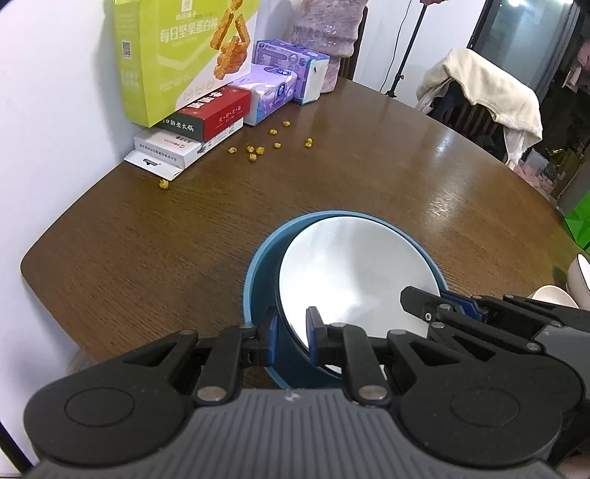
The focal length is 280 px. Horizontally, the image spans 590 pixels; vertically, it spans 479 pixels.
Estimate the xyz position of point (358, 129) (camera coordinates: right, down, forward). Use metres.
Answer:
(0.117, -0.211, 0.457)

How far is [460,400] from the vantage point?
0.050 m

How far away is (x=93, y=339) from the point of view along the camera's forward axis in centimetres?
17.7

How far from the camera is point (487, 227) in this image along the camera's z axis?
1.225 feet

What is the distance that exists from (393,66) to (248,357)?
5.968 ft

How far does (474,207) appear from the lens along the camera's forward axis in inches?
15.64

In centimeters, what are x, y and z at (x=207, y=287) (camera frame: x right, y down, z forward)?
(-7.5, 3.6, 23.0)

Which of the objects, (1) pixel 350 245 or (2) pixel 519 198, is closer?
(1) pixel 350 245

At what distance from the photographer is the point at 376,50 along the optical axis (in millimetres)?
1322

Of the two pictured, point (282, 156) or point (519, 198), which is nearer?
point (282, 156)

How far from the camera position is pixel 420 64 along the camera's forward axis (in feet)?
4.249

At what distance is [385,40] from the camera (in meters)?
1.248

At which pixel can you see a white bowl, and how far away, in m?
(354, 273), 0.206 m

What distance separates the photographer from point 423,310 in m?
0.167

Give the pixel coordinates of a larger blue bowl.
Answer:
[258,291]

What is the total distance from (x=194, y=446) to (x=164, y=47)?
31.2 centimetres

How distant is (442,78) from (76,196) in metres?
1.411

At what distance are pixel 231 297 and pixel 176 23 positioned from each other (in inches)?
11.11

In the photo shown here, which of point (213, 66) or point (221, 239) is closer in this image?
point (221, 239)
